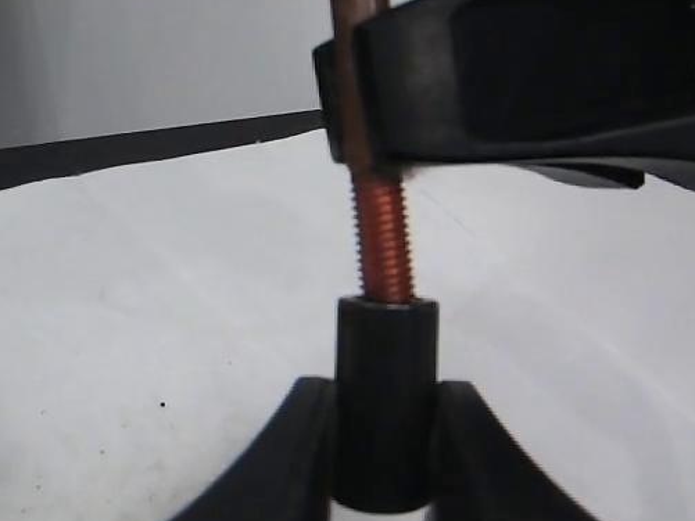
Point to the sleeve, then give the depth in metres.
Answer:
(384, 408), 0.110 metres

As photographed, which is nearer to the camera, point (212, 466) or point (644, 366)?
point (212, 466)

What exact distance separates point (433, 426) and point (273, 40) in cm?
84.5

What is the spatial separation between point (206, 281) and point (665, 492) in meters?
0.441

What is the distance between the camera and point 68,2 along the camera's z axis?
3.597ft

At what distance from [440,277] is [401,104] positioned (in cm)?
61.2

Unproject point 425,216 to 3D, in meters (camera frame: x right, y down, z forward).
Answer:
(0.091, -0.051, 0.792)

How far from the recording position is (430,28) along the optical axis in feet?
0.339

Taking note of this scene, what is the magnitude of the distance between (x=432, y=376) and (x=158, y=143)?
1.989ft

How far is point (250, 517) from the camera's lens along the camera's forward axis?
0.246ft

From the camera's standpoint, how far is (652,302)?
0.717 m

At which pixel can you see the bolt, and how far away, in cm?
[384, 240], 11.5 cm

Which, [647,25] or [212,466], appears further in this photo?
[212,466]

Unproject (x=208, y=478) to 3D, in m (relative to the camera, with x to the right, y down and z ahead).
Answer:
(-0.085, 0.134, 0.429)

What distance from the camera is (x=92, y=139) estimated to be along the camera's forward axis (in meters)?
0.633

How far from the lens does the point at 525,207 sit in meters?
0.762

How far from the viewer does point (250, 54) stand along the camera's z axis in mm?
919

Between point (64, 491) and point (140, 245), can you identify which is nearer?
point (64, 491)

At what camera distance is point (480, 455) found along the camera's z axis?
0.090m
